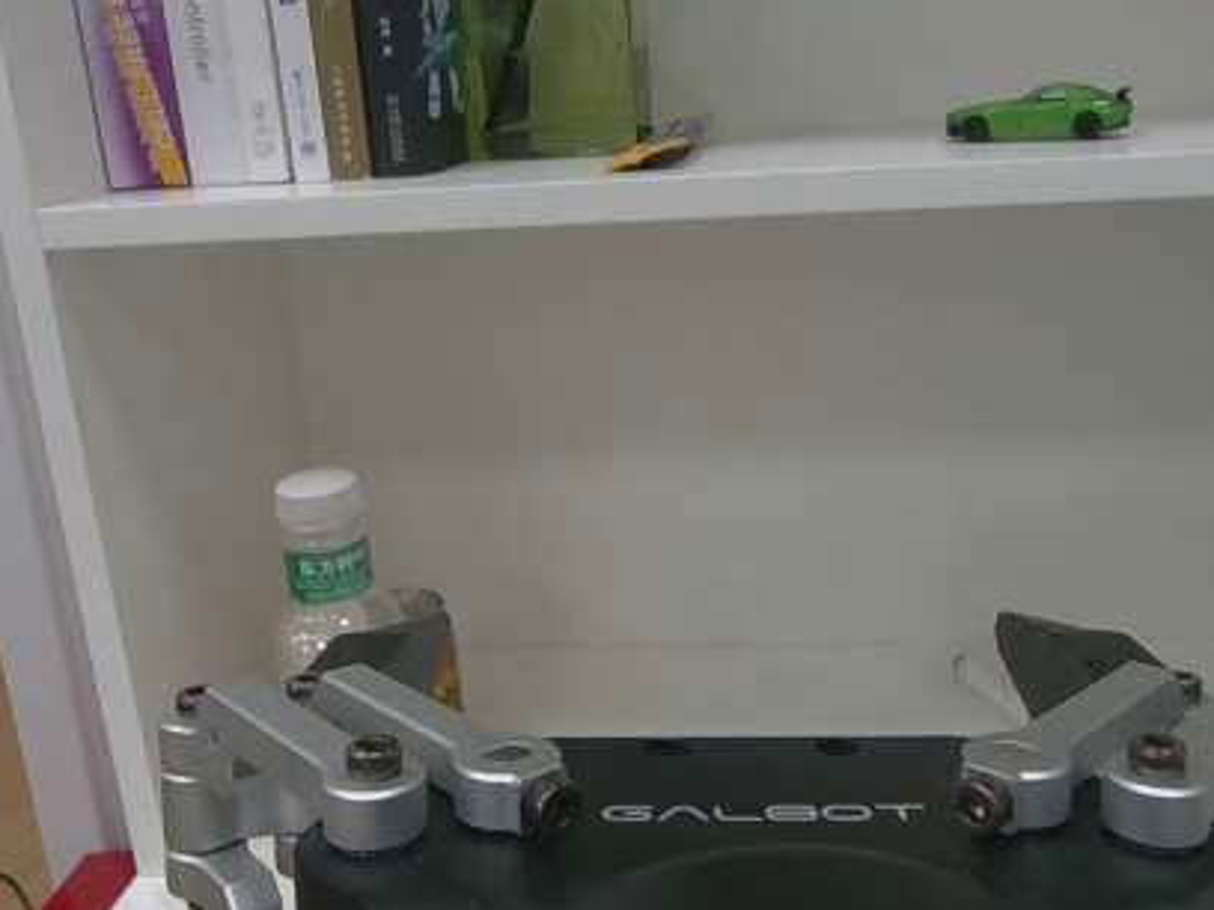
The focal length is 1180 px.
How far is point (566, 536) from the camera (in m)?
0.79
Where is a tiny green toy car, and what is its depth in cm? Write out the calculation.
Location: (1036, 108)
Endpoints: (950, 111), (1132, 111)
Size in the image = 1132 - 950 = 182 px
True size ≈ 7.9 cm
Distance = focal length × true size / size in the image = 1180 × 7.9 / 182 = 51.2 cm
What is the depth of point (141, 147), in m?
0.56
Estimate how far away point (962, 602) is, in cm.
77.5
